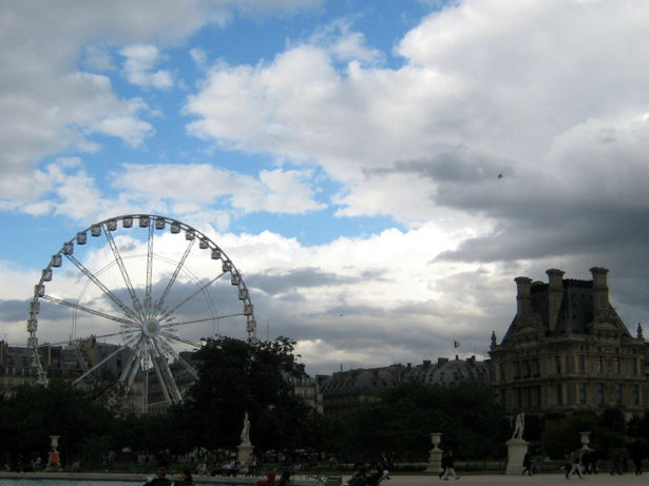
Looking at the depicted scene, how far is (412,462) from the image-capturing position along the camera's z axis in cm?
5528

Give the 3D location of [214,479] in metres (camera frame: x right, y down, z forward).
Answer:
(-3.97, 8.57, 35.42)

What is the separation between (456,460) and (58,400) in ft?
78.1

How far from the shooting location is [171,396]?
66.7m

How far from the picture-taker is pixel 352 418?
5846 cm

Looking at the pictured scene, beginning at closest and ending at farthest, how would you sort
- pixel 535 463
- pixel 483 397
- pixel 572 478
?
pixel 572 478, pixel 535 463, pixel 483 397

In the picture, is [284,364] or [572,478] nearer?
[572,478]

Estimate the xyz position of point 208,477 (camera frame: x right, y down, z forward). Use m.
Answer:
(-4.44, 8.97, 37.43)

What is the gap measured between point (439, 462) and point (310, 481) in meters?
15.1

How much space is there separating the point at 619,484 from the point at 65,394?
123 ft

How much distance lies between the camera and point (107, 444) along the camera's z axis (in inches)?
2193

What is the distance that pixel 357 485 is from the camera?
27126 mm

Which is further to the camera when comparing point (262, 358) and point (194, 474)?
point (262, 358)

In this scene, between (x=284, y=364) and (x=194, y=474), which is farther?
(x=284, y=364)

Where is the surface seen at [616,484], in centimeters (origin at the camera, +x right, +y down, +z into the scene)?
(925, 766, 3121)

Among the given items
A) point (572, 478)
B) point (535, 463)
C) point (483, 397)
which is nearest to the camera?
point (572, 478)

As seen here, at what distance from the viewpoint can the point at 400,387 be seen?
5670 centimetres

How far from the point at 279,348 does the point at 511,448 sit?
75.1 feet

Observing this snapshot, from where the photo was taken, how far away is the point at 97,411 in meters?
60.8

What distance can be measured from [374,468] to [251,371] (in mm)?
28480

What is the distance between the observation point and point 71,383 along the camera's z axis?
6798 cm

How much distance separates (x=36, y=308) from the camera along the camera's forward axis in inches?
2416

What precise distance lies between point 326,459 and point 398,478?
38.7 m
